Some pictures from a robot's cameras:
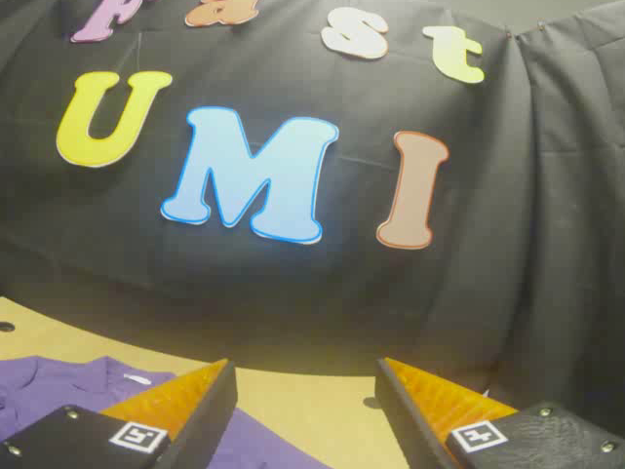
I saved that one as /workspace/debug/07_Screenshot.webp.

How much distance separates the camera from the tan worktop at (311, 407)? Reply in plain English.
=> The camera sees the tan worktop at (311, 407) at a depth of 53.5 cm.
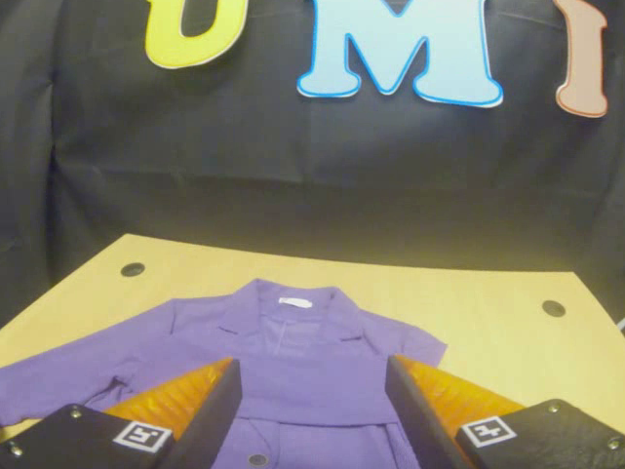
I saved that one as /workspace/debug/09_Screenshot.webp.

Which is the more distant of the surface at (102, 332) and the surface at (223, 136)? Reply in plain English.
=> Of the pair the surface at (102, 332) and the surface at (223, 136), the one farther out is the surface at (223, 136).
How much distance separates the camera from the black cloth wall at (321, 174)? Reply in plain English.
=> The distance between the lens and the black cloth wall at (321, 174) is 55.6 cm.
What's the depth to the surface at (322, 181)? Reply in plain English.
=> The scene depth at the surface at (322, 181) is 56.3 cm.
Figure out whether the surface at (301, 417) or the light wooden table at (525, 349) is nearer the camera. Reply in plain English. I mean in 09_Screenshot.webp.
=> Of the light wooden table at (525, 349) and the surface at (301, 417), the lower depth value goes to the surface at (301, 417).
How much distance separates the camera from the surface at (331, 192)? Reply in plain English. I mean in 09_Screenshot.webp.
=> Measured from the camera, the surface at (331, 192) is 56.9 cm away.
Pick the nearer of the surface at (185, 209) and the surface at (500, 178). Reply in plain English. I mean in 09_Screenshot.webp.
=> When the surface at (185, 209) and the surface at (500, 178) are compared by distance to the camera, the closer is the surface at (500, 178).
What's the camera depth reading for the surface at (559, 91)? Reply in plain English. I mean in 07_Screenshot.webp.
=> Looking through the camera, the surface at (559, 91) is about 62.0 cm away.
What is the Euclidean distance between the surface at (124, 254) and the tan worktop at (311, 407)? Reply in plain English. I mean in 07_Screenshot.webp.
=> The direct distance between the surface at (124, 254) and the tan worktop at (311, 407) works out to 54.2 cm.
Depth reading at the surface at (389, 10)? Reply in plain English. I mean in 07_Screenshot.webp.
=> The photo places the surface at (389, 10) at a depth of 71.0 cm.
